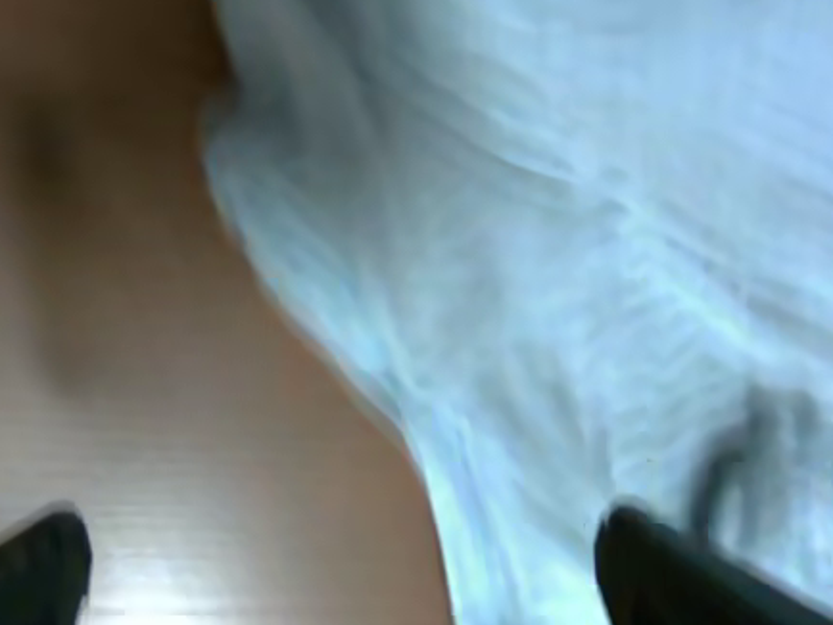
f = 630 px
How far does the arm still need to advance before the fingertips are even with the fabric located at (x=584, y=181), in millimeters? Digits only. 137
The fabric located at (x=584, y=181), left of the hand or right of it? right
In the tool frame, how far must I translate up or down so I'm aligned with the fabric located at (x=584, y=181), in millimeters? 21 up
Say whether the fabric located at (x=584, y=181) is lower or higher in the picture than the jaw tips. higher
